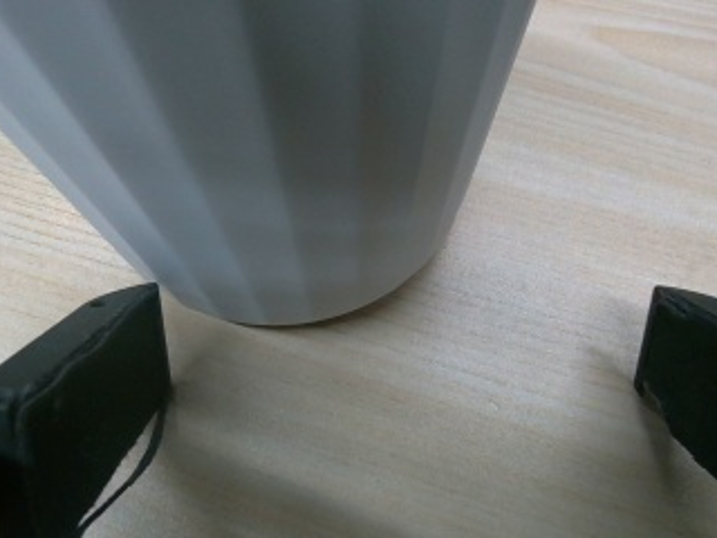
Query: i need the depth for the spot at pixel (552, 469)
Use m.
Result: 0.096 meters from the camera.
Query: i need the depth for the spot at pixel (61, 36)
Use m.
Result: 0.042 meters from the camera.
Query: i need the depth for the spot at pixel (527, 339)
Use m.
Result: 0.108 meters from the camera.
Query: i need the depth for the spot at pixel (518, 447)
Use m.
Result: 0.098 meters from the camera.
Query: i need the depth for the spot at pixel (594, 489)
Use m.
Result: 0.095 meters from the camera.
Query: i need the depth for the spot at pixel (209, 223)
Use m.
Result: 0.067 meters from the camera.
